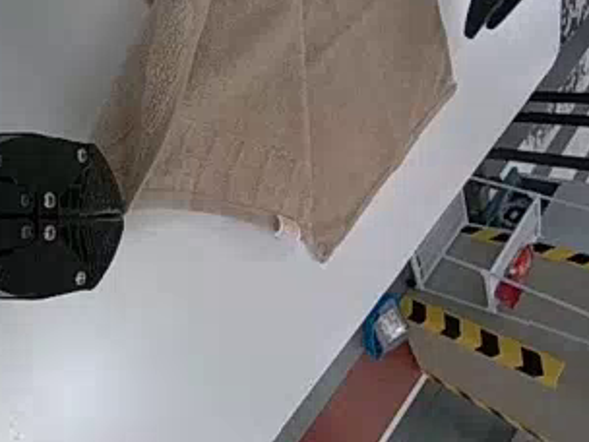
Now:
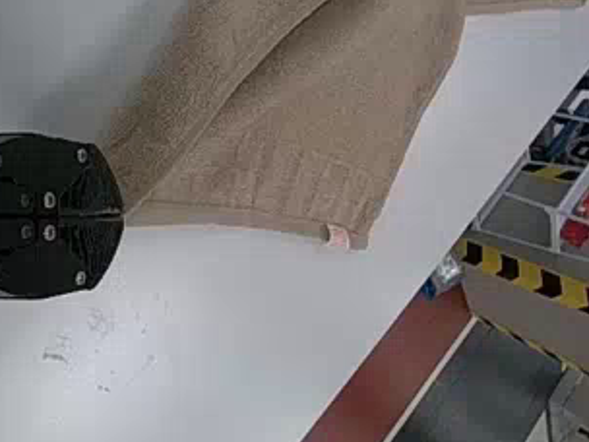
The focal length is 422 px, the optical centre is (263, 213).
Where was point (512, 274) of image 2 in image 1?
[455, 333]
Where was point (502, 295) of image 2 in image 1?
[447, 353]
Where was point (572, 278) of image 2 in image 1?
[508, 337]
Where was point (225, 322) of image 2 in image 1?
[113, 418]
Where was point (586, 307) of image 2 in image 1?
[521, 366]
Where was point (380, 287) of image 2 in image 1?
[284, 371]
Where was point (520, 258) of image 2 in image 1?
[461, 318]
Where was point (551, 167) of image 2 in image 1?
[486, 230]
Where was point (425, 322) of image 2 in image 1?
[374, 382]
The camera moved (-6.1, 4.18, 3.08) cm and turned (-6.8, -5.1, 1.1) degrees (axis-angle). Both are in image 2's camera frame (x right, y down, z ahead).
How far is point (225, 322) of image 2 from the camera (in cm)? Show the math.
In image 1: (113, 418)
Lens distortion: small
Without the rotation = (113, 418) rotated by (6.8, 5.1, -1.1) degrees = (163, 357)
Parallax in x = 163 − 225 = -62 px
Pixels from centre = 163 − 263 = -100 px
Depth = (focal length × move right − pixels from centre × move ahead) ÷ parallax = (422 × (-6.1) − (-100) × 3.08) ÷ (-62) = (-2574.2 − (-308)) ÷ (-62) = -2266.2 ÷ (-62) = 36.6 cm
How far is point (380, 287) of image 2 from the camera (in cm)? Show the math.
In image 1: (284, 371)
Lens distortion: small
Without the rotation = (284, 371) rotated by (6.8, 5.1, -1.1) degrees = (323, 316)
Parallax in x = 323 − 380 = -57 px
Pixels from centre = 323 − 263 = 60 px
Depth = (focal length × move right − pixels from centre × move ahead) ÷ parallax = (422 × (-6.1) − 60 × 3.08) ÷ (-57) = (-2574.2 − 184.8) ÷ (-57) = -2759 ÷ (-57) = 48.4 cm
